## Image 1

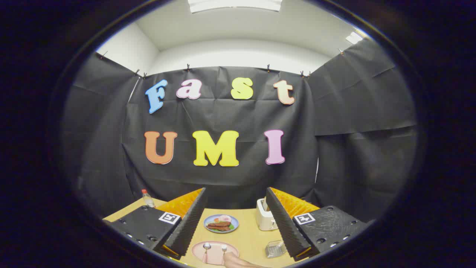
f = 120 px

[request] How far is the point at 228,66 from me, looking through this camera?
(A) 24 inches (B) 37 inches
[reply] B
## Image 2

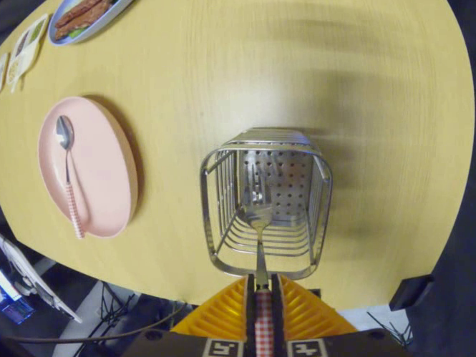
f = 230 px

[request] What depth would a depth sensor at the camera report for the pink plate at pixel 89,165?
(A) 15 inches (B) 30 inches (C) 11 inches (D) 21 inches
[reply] C
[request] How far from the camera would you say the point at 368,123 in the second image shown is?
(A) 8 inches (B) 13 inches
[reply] A
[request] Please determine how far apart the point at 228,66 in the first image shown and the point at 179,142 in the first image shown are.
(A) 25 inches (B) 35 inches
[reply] B
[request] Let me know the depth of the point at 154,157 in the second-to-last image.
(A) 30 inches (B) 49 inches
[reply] A
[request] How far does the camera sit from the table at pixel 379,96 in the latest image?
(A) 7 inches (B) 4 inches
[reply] A
